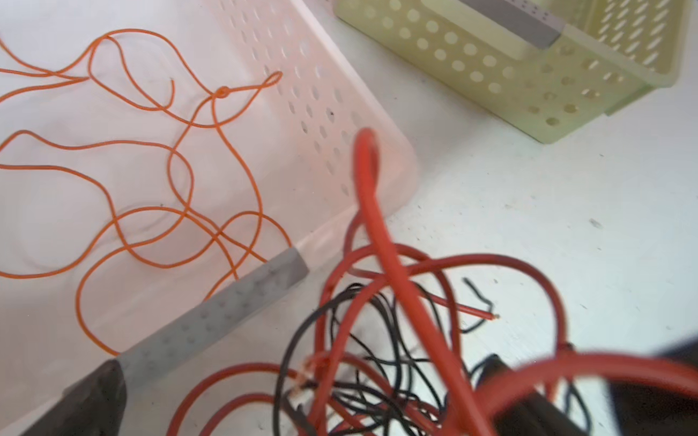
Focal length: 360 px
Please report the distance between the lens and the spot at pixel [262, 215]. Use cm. The camera is 21.0 cm from the spot at pixel [262, 215].
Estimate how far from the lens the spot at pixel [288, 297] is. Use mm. 203 mm, roughly.
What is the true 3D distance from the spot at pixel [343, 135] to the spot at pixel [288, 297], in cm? Roughly 8.9 cm in a straight line.
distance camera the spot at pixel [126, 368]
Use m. Roughly 0.103 m.
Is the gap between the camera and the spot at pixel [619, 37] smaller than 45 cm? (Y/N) Y
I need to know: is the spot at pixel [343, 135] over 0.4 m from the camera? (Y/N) N
